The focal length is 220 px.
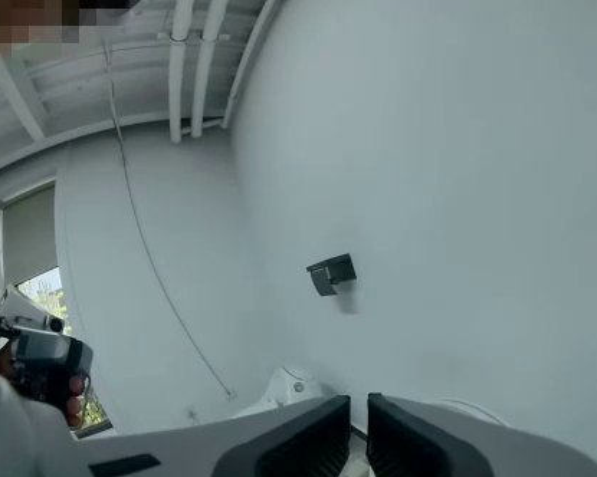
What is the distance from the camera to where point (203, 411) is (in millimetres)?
1287

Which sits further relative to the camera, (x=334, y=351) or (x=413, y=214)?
(x=334, y=351)

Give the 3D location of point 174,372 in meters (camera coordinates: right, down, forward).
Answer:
(-0.948, 0.896, 1.333)

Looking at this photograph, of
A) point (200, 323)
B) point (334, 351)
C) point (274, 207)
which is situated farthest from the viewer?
point (200, 323)

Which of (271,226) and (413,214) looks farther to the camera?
(271,226)

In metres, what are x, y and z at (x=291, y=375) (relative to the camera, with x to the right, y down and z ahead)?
(-0.064, 0.672, 0.949)

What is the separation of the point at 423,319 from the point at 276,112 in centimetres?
114.5

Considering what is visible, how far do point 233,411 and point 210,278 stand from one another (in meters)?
1.037

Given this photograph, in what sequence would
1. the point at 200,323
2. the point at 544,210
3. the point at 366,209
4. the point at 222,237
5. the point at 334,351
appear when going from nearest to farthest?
the point at 544,210, the point at 366,209, the point at 334,351, the point at 200,323, the point at 222,237

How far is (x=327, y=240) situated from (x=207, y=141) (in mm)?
1686

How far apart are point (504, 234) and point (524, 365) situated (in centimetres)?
30.0

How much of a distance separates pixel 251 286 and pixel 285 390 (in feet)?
2.993

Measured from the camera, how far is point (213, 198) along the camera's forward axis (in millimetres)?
1825

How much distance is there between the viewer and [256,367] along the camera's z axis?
150.8 centimetres

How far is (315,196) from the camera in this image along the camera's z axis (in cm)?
89.0

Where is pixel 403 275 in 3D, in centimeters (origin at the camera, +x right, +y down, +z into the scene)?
(29.3, 9.6, 55.2)

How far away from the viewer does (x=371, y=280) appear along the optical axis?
67.2cm

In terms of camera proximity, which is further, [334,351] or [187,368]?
[187,368]

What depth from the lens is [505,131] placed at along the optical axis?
28.3cm

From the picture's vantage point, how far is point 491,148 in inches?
12.36

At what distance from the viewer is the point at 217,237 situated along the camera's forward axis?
1745mm

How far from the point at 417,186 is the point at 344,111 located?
37.5cm

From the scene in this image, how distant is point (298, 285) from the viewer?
1.178 m
